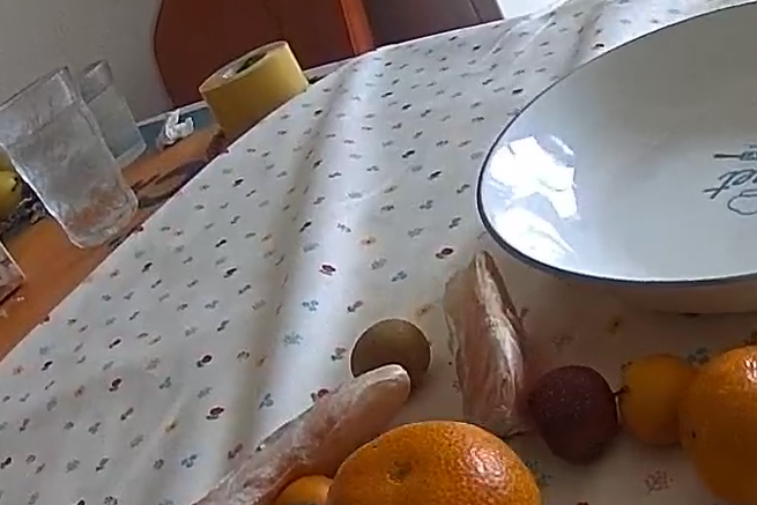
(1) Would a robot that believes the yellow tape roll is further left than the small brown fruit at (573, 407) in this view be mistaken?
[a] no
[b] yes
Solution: a
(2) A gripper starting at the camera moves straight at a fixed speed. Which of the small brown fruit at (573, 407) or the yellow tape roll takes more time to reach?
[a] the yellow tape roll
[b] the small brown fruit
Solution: a
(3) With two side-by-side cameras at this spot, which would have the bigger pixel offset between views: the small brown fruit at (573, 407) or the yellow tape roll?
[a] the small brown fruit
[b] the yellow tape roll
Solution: a
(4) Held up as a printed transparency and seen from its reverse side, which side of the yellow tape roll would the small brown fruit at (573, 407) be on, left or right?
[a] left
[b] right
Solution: a
